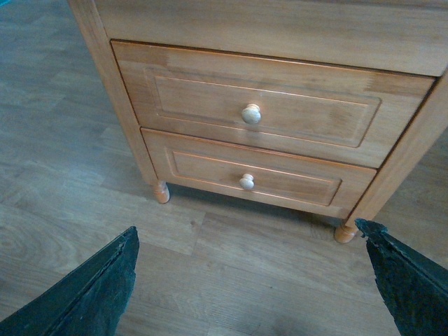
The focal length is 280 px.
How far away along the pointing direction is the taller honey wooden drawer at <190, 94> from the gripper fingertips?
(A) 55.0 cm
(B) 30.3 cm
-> B
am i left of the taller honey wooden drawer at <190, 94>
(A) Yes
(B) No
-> B
